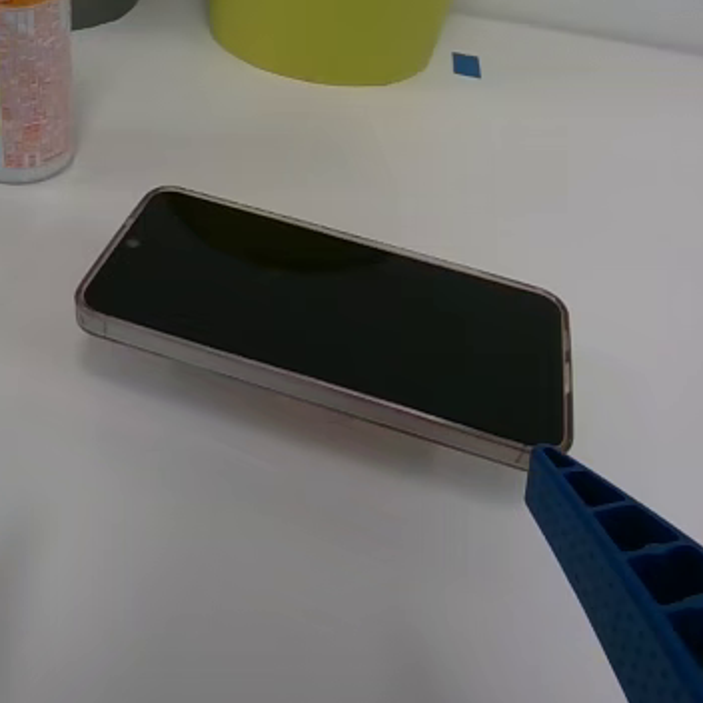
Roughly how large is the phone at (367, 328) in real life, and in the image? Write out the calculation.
Actual size ≈ 16.2 cm
Edges: (107, 248), (570, 391)
Size in the image = √((570 - 107)² + (391 - 248)²) = 485 px
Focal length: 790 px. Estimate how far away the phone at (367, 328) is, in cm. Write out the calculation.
Depth = focal length × actual size / size in the image = 790 × 16.2 / 485 = 26.4 cm
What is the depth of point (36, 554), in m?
0.23
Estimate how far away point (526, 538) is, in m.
0.25
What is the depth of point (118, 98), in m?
0.45
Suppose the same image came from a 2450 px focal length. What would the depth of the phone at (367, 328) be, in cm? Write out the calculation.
Depth = focal length × actual size / size in the image = 2450 × 16.2 / 485 = 81.8 cm
